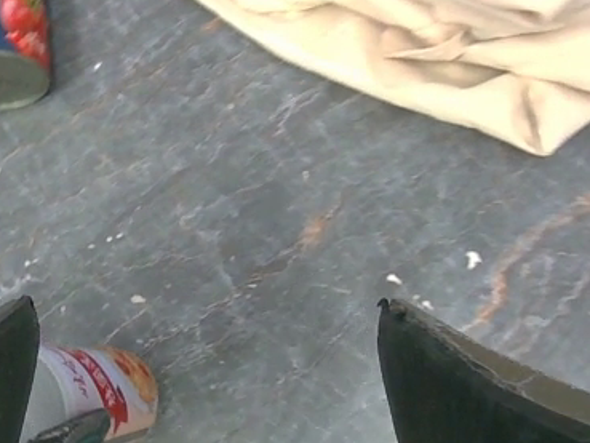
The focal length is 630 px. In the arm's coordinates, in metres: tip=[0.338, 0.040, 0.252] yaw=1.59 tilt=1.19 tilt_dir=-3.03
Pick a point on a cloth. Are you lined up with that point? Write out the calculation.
Cloth: at (509, 0)
Going straight down, the gripper lands at: (296, 389)
Gap right in the picture ~ 0.119 m
Gap up in the picture ~ 0.176 m
Picture right, in the arm's axes = (cos(yaw), sin(yaw)) = (cos(1.59), sin(1.59)) = (-0.019, 1.000)
Picture up, in the arm's axes = (-sin(yaw), cos(yaw)) = (-1.000, -0.019)
Move = gap right * picture right + gap up * picture up = 0.119 * (-0.019, 1.000) + 0.176 * (-1.000, -0.019) = (-0.178, 0.116) m
Target = tip + move = (0.338, 0.040) + (-0.178, 0.116) = (0.160, 0.156) m
Distance to move = sqrt((-0.178)**2 + 0.116**2) = 0.212 m
Lined up (within 0.02 m)? 0.212 >= 0.02, so no
